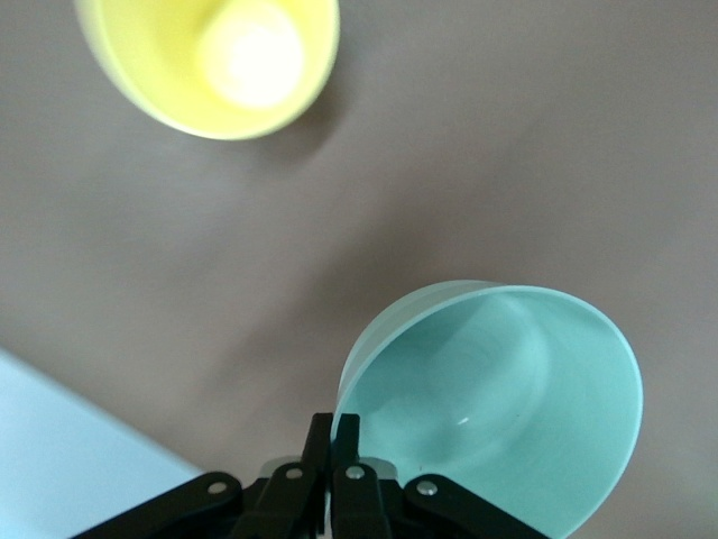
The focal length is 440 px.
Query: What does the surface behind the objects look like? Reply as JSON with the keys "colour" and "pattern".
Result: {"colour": "grey-brown", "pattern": "plain"}
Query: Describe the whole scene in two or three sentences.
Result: Two open, rounded containers, one yellow and one teal, are seen from above against a plain grey-brown surface. A black gripper with visible screws reaches in from the bottom edge, its tips at the rim of the teal one. A pale blue area fills the lower left corner.
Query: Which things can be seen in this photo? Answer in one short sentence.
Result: A yellow cup, a teal cup, a black gripper and a pale blue flat area in one corner.
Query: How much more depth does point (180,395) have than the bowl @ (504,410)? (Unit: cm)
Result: 5.3
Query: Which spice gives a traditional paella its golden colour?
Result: Saffron
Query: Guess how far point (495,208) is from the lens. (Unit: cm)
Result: 25.2
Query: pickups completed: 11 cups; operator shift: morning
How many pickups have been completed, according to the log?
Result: 11 cups
